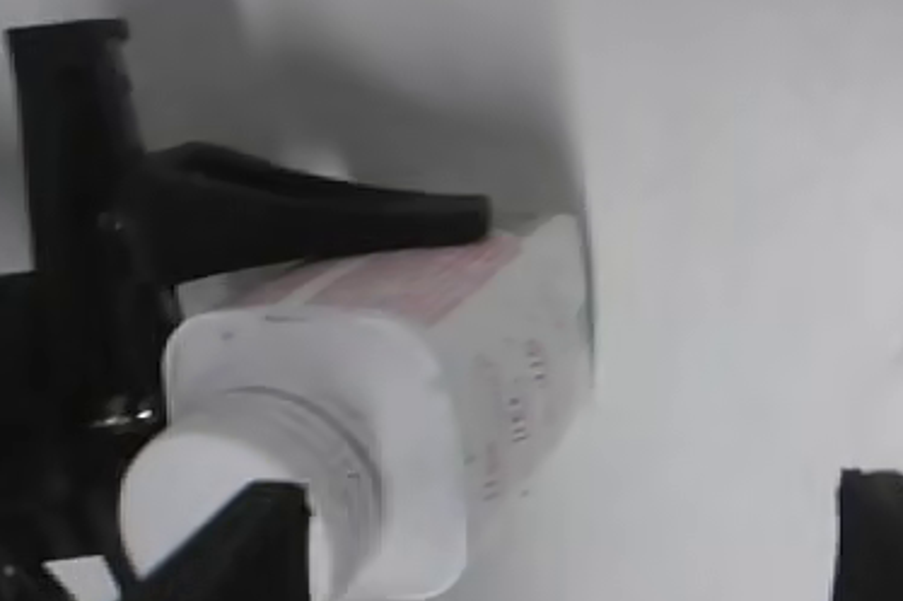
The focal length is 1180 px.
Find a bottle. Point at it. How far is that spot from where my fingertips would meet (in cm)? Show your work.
Where the fingertips would meet: pixel (573, 566), depth ~ 12.1 cm
Bottle: pixel (404, 384), depth ~ 20.3 cm
Forward = object depth - fingertip depth = 20.3 - 12.1 = 8.2 cm
Right of the fingertips ~ -3.0 cm
Down from the fingertips ~ -1.4 cm
Distance = sqrt(forward**2 + right**2 + down**2) = sqrt(8.2**2 + (-3.0)**2 + (-1.4)**2) = 8.8 cm
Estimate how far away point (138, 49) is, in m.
0.302
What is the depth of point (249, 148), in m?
0.304
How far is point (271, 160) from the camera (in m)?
0.303
